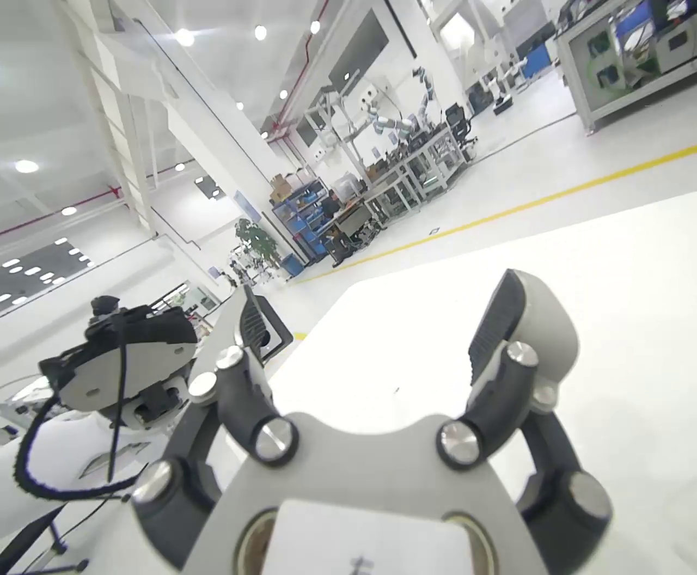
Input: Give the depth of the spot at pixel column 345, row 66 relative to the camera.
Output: 626.8 cm.
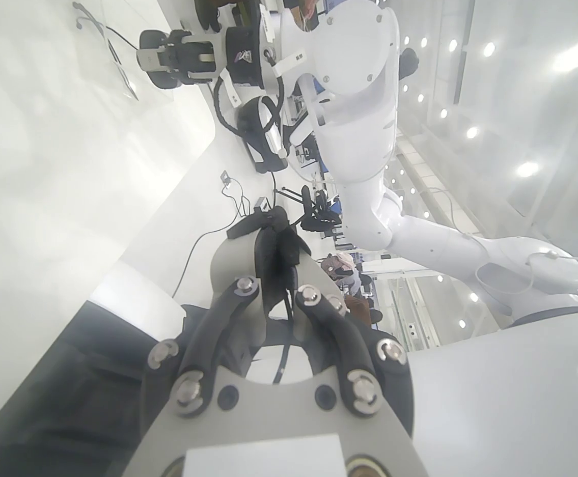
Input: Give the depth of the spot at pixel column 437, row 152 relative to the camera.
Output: 559.3 cm.
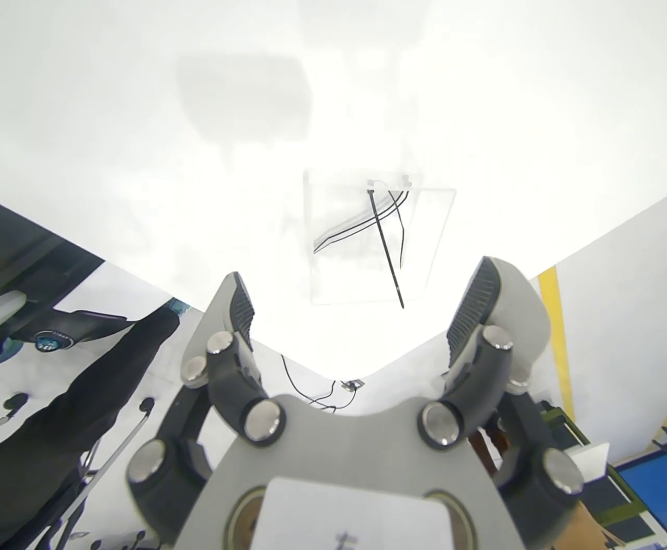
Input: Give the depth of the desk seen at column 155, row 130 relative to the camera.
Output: 13.7 cm.
